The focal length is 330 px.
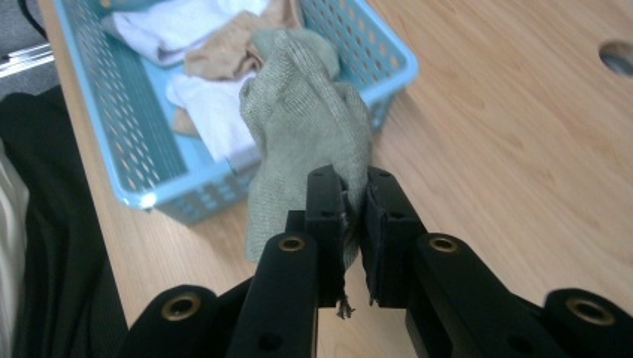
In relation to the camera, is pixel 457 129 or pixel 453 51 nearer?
pixel 457 129

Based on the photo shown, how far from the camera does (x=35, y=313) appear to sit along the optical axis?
0.260m

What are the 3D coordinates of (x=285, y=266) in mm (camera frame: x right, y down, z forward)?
(-6, 17, 64)

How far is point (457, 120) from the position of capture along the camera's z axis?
301mm

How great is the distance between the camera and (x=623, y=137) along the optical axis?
293 mm

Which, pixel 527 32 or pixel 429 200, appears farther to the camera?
pixel 527 32

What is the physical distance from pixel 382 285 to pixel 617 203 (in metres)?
0.298

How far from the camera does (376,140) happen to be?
29.2 cm

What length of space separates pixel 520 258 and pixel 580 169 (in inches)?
4.14

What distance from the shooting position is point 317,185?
0.091 m

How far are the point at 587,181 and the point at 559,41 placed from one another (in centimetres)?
16.5

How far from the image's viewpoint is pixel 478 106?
0.307 m

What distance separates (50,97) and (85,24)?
0.130 meters

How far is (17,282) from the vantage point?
25.5cm

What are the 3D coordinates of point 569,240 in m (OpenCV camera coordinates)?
(0.200, 0.049, 0.254)

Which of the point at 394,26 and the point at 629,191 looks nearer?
the point at 629,191

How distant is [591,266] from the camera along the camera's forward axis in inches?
9.71
